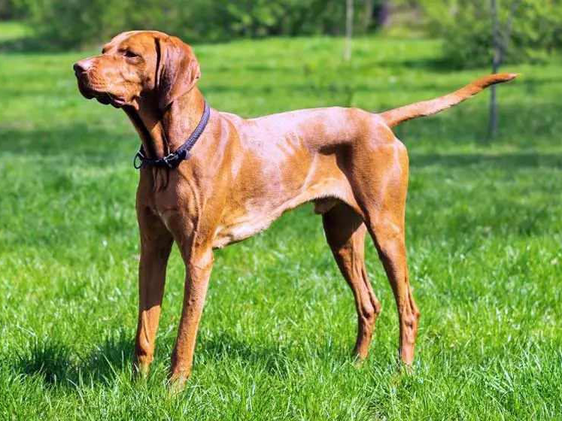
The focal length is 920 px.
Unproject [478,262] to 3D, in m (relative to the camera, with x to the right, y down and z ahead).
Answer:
(1.27, 0.34, 5.93)

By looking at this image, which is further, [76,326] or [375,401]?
[76,326]

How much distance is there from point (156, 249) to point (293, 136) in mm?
735

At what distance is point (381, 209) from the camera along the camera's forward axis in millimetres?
3949

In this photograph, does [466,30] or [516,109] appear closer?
[516,109]

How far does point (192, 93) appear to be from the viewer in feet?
11.6

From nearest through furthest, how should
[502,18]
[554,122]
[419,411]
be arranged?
[419,411] → [554,122] → [502,18]

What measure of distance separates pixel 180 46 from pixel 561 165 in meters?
8.64

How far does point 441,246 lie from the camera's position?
639 centimetres

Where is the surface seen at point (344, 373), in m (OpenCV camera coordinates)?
(0.27, 0.68, 3.85)

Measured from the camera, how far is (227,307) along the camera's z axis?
488 cm

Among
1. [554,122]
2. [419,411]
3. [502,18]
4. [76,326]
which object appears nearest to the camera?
[419,411]

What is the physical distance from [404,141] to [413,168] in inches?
99.0

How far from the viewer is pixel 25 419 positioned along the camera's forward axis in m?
3.43

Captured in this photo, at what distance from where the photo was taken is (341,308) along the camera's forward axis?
4.94 metres

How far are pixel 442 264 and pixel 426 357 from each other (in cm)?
179

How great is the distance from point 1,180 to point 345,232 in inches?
223

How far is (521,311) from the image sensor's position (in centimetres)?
499

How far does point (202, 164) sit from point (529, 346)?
180 cm

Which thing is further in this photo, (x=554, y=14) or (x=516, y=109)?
(x=554, y=14)

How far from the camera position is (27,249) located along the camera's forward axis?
6.32 m

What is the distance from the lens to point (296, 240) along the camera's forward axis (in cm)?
671

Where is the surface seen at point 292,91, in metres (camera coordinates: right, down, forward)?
(0.23, -2.47, 18.96)
